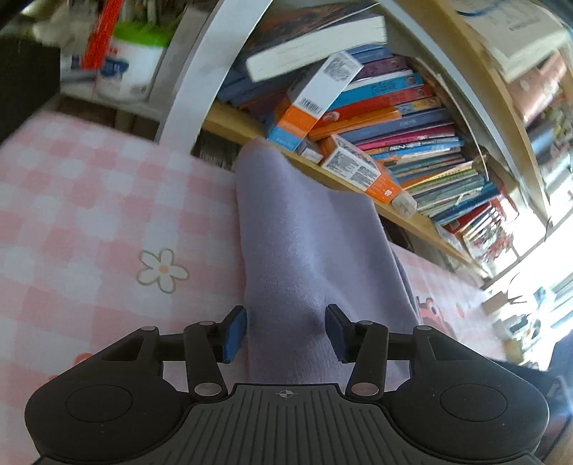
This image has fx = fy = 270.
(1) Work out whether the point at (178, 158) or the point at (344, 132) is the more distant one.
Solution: the point at (344, 132)
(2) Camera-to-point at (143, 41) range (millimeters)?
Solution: 207 mm
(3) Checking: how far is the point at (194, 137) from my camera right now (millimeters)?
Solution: 262 mm
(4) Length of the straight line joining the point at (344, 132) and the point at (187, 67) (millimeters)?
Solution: 241 mm
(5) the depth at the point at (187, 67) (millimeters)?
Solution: 201 mm
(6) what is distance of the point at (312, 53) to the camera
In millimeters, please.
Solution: 204 mm
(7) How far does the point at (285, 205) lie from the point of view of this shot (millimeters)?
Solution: 203 mm
